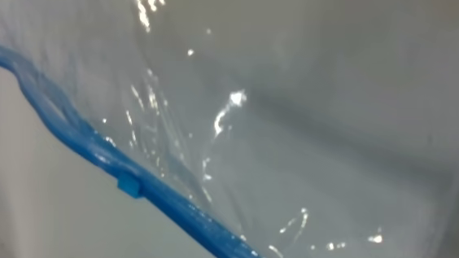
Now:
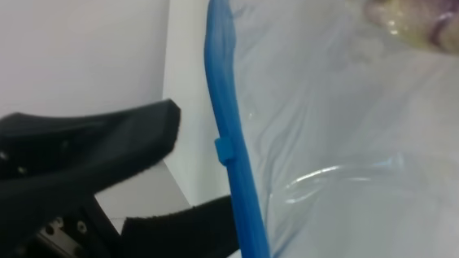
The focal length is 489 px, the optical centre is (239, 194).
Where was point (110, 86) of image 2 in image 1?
out of view
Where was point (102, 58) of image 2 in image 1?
out of view
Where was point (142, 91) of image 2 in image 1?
out of view
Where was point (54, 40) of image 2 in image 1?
out of view
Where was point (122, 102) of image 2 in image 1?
out of view
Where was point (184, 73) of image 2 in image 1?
out of view
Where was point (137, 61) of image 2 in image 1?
out of view
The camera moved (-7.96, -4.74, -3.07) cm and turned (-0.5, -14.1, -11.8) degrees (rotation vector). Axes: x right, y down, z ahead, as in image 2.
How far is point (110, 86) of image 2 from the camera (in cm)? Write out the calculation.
In image 1: out of view, so can't triangulate
Depth ~ 75.8 cm
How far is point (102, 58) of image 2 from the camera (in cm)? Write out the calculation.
In image 1: out of view, so can't triangulate
Depth ~ 71.5 cm
